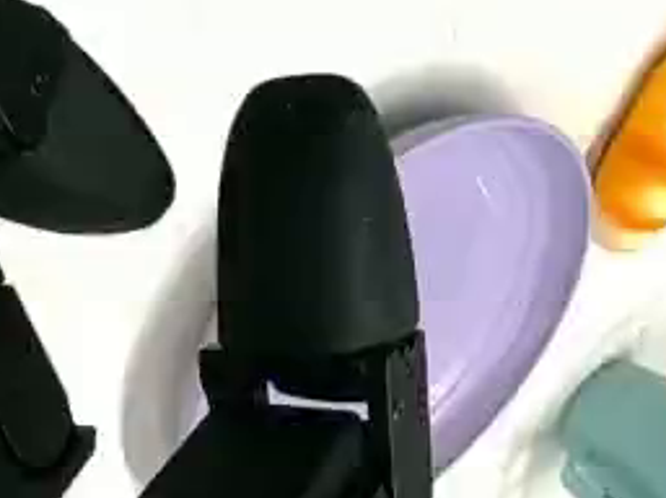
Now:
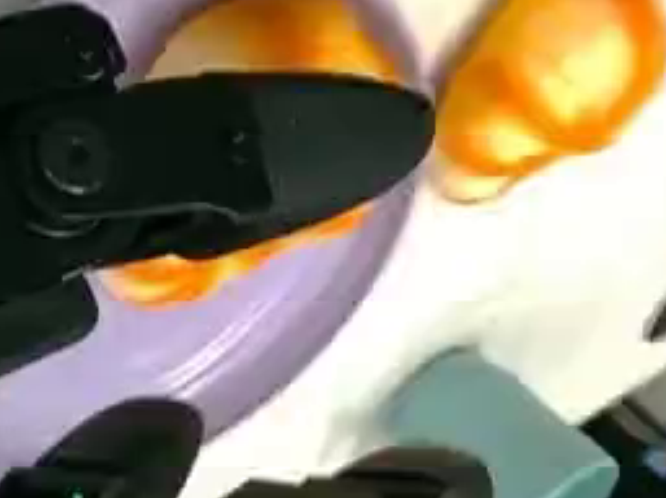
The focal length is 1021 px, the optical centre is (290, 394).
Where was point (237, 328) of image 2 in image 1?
[443, 386]
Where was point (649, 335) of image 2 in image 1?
out of view
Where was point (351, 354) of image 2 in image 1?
[527, 384]
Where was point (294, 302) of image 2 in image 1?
[488, 357]
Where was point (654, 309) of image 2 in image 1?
out of view
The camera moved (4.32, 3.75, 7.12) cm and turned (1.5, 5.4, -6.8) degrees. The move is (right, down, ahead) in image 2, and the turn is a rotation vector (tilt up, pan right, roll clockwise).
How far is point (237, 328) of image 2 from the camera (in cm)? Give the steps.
Match in image 1: (443, 386)
Lens distortion: small
Corrected for the turn = (443, 386) rotated by (-1.5, -5.4, 6.8) degrees = (344, 425)
Parallax in x = 344 - 237 = 107 px
Pixels from centre = 344 - 290 = 54 px
Depth = (focal length × move right - pixels from centre × move ahead) / parallax = (1021 × 4.32 - 54 × 7.12) / 107 = (4410.72 - 384.48) / 107 = 4026.24 / 107 = 37.6 cm
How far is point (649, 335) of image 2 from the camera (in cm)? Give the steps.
Match in image 1: out of view, so can't triangulate
Depth by eye ≈ 66.8 cm
